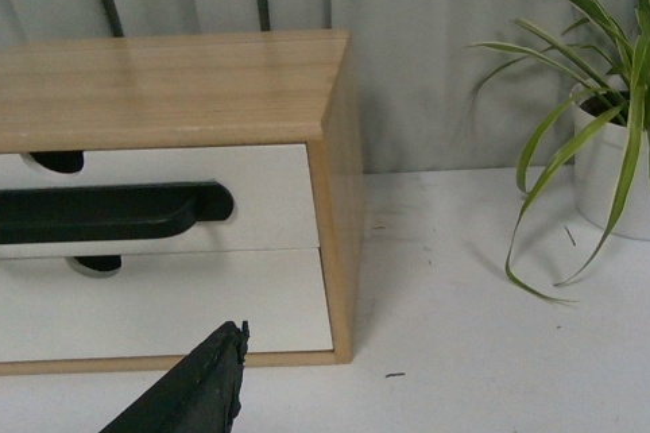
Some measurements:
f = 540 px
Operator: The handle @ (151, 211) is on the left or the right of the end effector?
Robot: Left.
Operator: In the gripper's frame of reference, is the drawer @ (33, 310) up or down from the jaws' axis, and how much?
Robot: 20.0 cm down.
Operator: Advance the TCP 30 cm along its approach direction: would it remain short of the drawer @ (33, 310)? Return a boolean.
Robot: False
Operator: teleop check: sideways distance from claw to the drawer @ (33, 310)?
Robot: 28.2 cm to the left.
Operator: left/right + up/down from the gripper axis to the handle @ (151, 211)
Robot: 15.9 cm to the left and 9.8 cm down.
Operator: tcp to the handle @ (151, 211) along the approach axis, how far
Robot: Approx. 20.5 cm.
